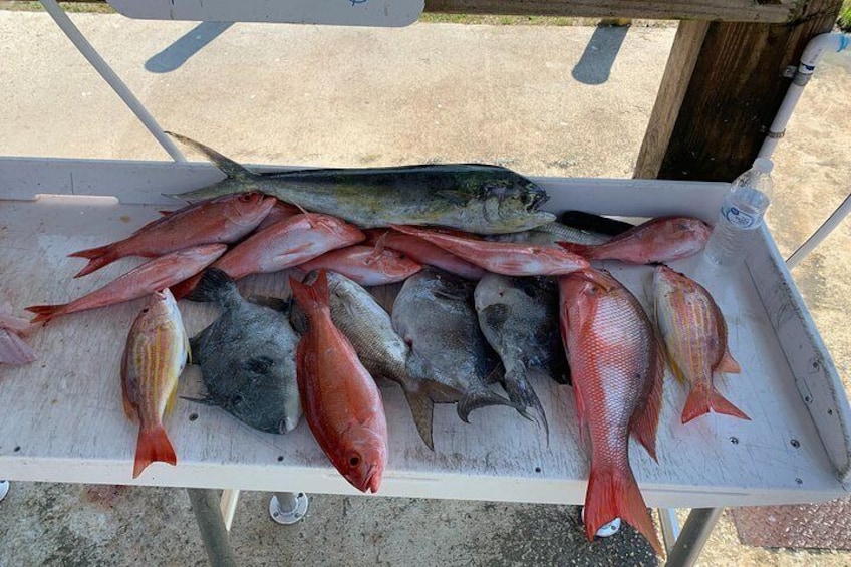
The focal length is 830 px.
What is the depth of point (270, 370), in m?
1.16
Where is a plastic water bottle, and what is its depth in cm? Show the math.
Position in the image: (741, 215)
Edge pixels: (718, 265), (767, 158)
Span in the image = sqrt((767 - 718)**2 + (265 - 158)**2) = 118 px
Actual span ~ 19.1 cm
Depth = focal length * actual span / span in the image = 830 * 19.1 / 118 = 134.3 cm
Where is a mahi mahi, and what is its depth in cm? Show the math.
Position in the image: (394, 193)
Edge pixels: (172, 196), (554, 217)
Span in the image = sqrt((554 - 172)**2 + (217 - 196)**2) = 383 px
Actual span ~ 62.2 cm
Depth = focal length * actual span / span in the image = 830 * 62.2 / 383 = 134.8 cm
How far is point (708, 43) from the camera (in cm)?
129.4
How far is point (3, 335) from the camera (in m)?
1.18
